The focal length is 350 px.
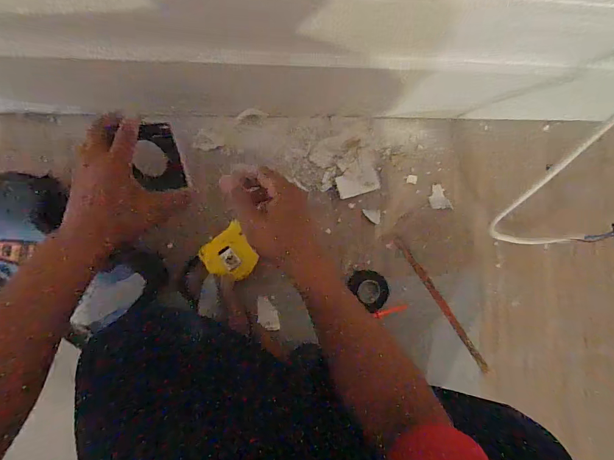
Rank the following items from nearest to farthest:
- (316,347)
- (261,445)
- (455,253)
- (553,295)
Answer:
(261,445) < (316,347) < (455,253) < (553,295)

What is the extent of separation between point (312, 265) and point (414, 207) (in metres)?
0.204

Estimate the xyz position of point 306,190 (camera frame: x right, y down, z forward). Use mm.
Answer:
(1, -64, 569)

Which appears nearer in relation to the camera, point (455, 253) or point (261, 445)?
point (261, 445)

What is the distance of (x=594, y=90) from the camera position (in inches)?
16.53

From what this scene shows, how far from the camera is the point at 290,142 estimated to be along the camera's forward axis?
0.569m

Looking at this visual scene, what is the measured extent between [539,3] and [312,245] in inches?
17.95

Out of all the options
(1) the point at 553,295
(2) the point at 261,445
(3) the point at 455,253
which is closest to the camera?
(2) the point at 261,445

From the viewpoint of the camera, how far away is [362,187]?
1.888ft

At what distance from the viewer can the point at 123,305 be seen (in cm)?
45.8

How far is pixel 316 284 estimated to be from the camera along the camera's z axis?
564 mm

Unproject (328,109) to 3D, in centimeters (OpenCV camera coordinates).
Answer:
(3.7, -19.5, 56.3)

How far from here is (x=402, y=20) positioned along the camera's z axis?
0.357 meters

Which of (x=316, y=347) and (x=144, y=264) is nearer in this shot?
(x=144, y=264)

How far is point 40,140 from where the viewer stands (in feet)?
1.672

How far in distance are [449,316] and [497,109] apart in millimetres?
353

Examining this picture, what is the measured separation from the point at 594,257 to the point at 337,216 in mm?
491

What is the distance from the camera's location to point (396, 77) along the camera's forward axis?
54.4 cm

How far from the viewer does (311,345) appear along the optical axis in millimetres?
542

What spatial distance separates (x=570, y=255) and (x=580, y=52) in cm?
38.5

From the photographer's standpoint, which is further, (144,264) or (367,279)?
(367,279)

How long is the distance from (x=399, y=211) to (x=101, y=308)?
45.3 centimetres

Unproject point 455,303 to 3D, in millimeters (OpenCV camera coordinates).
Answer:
(270, 132, 614)
